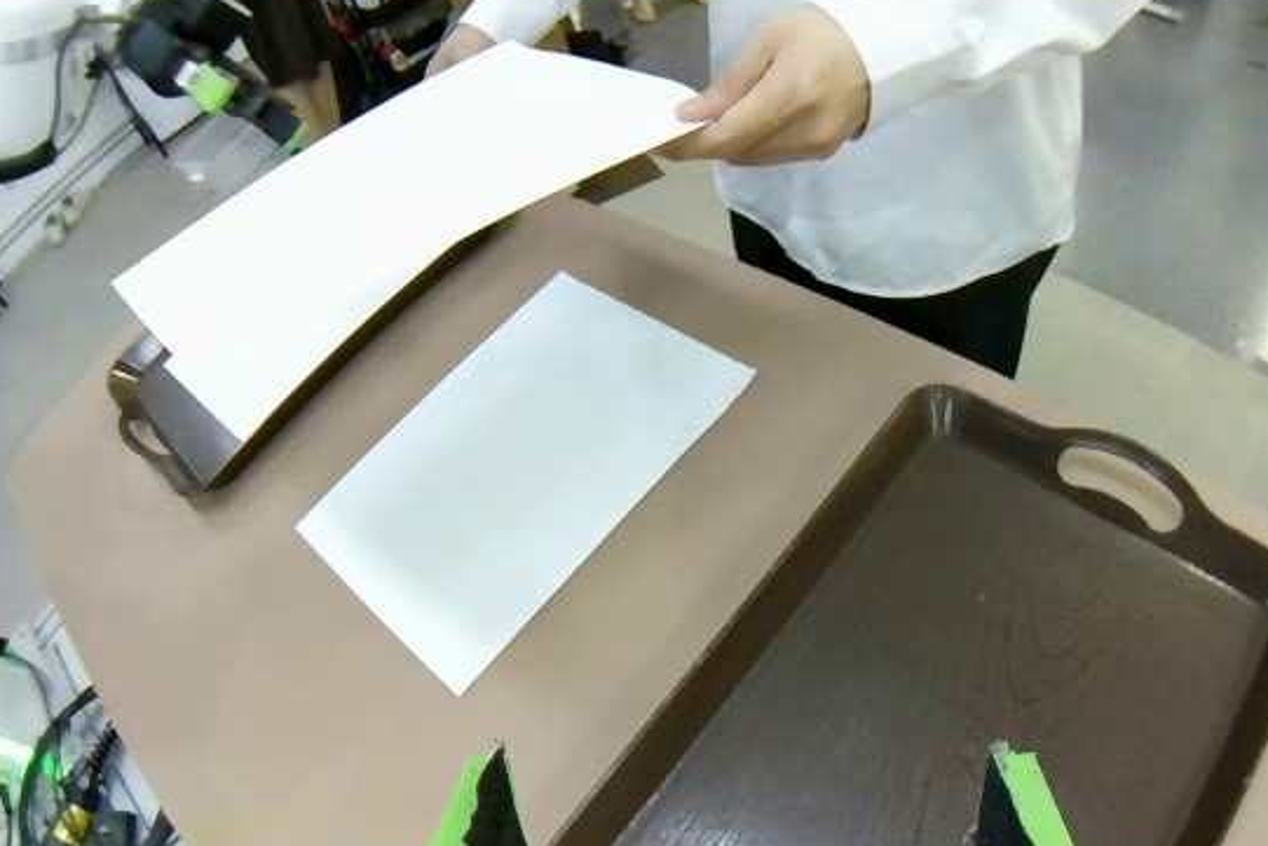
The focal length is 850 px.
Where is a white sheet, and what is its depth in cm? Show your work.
Pixel: (509, 474)
Edges: (376, 613), (648, 320)
Size in pixels = √((648 - 376)² + (613 - 320)²) = 400 px
Actual size ≈ 30.2 cm
Distance from the camera = focal length · actual size / size in pixels = 850 · 30.2 / 400 = 64.2 cm
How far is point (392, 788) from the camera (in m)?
0.495
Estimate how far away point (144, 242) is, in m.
2.429
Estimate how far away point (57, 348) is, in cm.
227.5
